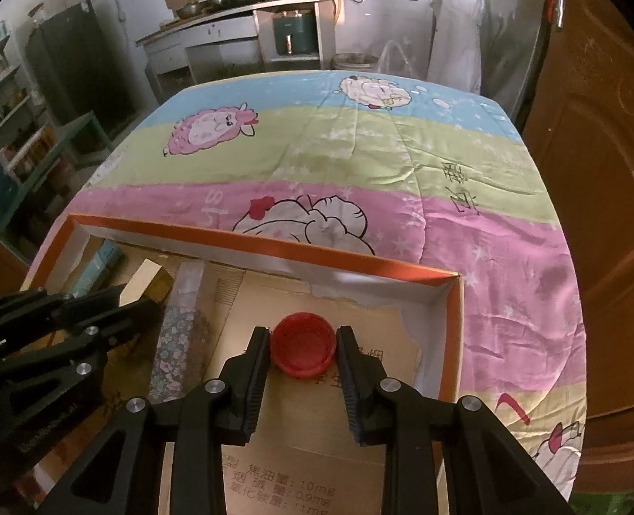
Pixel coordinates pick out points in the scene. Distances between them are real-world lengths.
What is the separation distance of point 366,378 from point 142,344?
12.8cm

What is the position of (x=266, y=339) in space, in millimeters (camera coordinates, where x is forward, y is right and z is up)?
(105, -21, -33)

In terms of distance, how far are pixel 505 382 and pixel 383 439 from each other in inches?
3.84

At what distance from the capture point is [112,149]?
1.11m

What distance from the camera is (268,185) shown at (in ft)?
0.63

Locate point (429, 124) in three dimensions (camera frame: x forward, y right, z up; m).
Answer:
(0.235, 0.116, 0.137)

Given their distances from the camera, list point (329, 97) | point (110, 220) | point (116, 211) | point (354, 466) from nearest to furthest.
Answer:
point (354, 466), point (110, 220), point (116, 211), point (329, 97)

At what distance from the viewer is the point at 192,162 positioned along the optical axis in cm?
22.7

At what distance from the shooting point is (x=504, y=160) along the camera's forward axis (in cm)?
20.5

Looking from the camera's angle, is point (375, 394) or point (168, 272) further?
point (168, 272)

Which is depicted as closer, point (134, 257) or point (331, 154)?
point (134, 257)

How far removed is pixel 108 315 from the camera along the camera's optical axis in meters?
0.10

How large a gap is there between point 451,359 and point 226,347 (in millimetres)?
106

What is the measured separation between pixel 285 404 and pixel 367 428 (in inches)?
2.43

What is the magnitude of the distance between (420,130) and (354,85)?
12.3cm

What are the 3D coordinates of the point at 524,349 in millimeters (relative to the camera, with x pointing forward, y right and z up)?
(115, 122, -52)

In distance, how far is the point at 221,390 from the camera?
0.222 ft

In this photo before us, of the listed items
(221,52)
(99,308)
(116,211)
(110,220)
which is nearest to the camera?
(99,308)

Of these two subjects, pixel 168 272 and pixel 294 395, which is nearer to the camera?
pixel 294 395

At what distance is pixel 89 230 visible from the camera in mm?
177

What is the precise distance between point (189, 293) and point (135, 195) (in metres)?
0.16

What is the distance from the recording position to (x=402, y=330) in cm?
12.4

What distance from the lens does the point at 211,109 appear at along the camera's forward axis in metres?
0.29
